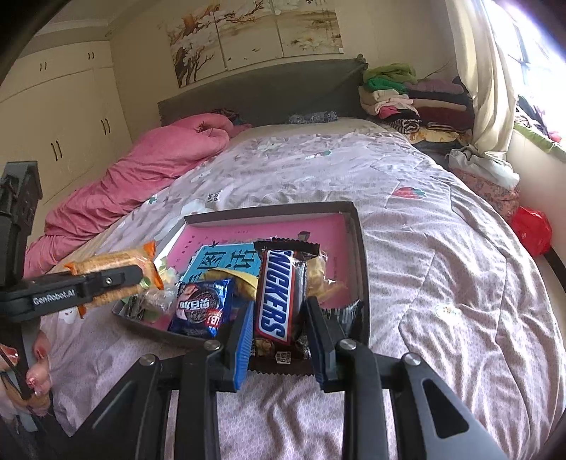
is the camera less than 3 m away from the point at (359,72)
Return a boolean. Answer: true
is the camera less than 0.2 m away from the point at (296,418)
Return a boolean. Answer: true
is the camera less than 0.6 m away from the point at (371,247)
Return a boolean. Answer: true
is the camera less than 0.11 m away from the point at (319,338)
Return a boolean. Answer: true
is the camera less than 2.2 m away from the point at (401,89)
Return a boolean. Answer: true
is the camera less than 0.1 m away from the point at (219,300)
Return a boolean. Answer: false
